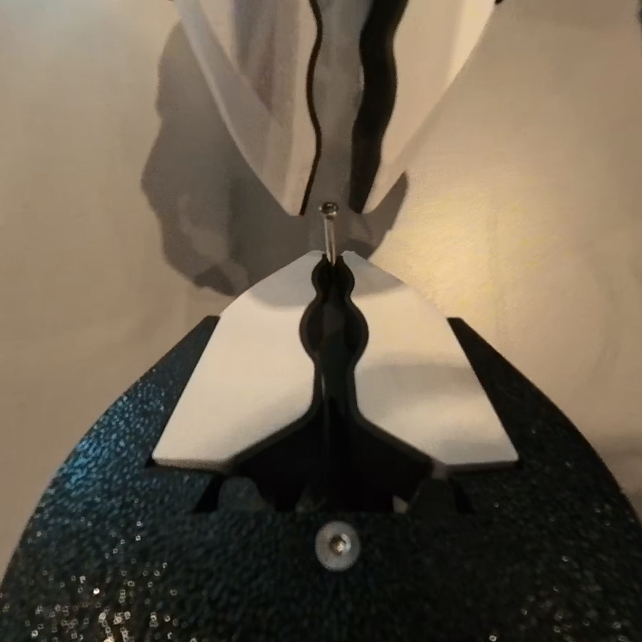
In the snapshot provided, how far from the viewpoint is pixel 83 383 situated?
146 mm

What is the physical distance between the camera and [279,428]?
71 mm

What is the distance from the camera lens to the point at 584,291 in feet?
0.444

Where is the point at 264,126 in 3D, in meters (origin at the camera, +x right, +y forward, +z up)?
(-0.012, 0.079, 0.043)

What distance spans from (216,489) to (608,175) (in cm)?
17.5

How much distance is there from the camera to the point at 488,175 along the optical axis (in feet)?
0.479

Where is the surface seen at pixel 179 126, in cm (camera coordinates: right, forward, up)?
(-6.3, 16.2, 8.8)

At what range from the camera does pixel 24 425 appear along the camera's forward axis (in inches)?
5.73

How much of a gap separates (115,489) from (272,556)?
0.095 ft

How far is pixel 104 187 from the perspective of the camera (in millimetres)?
160

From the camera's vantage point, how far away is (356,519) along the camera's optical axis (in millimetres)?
56

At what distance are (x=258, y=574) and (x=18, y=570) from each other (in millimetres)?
33

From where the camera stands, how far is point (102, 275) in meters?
0.153

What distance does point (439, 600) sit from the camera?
4.8 cm

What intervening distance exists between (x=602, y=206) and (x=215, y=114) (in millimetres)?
166

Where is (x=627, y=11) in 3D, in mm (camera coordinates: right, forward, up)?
(140, 152, 142)
